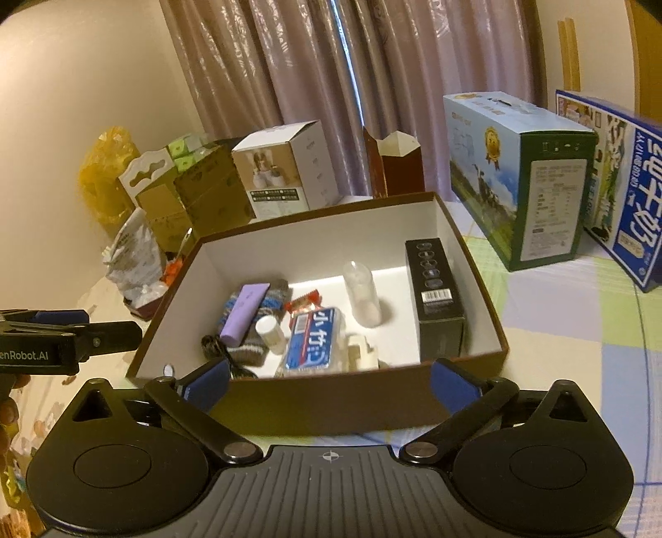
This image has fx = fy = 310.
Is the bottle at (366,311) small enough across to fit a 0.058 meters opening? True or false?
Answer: True
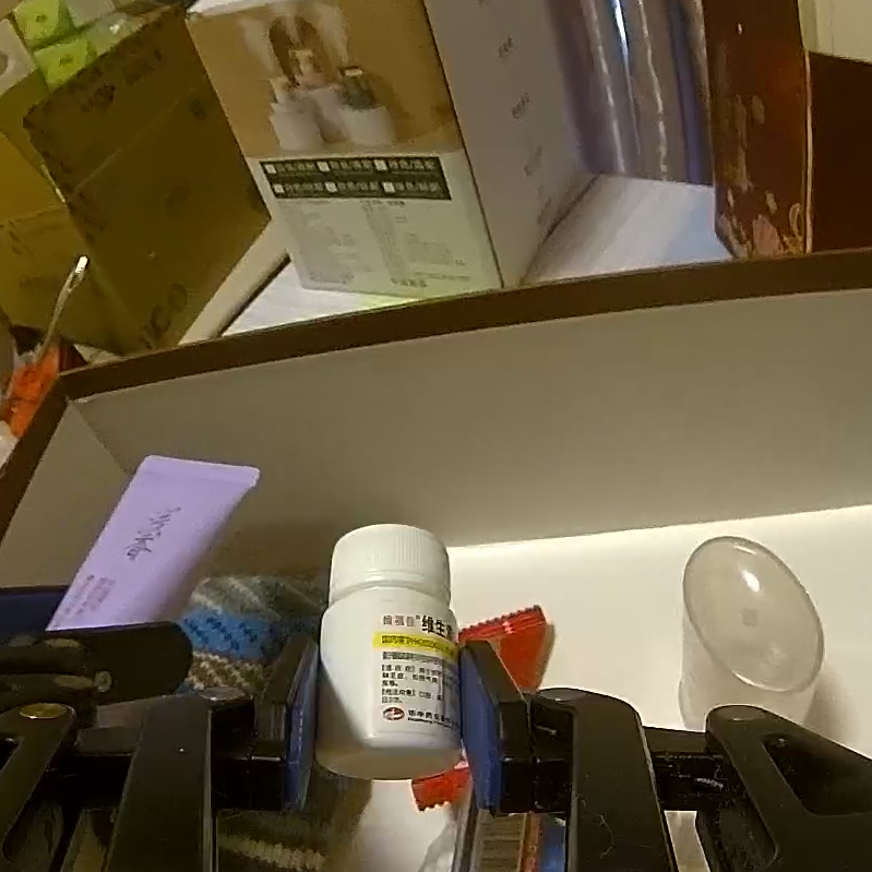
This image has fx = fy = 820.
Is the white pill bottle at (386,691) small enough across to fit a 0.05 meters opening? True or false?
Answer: True
